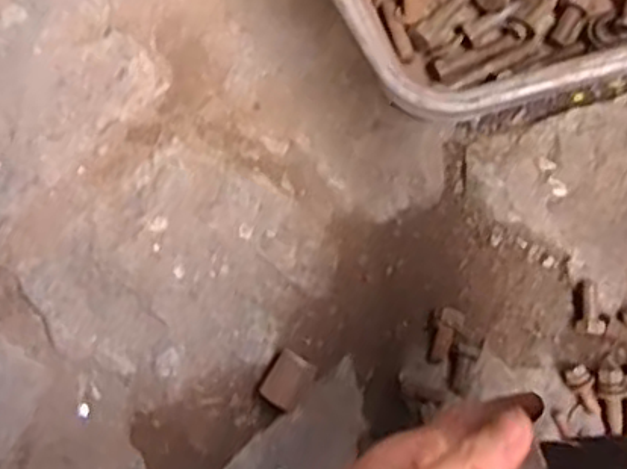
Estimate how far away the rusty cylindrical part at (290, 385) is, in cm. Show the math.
Edges: (302, 356), (267, 406)
Real span ≈ 3.7 cm
Span in the image = sqrt((302 - 267)^2 + (406 - 356)^2) = 61 px
Focal length ≈ 880 px
Depth = focal length * real span / span in the image = 880 * 3.7 / 61 = 53.4 cm
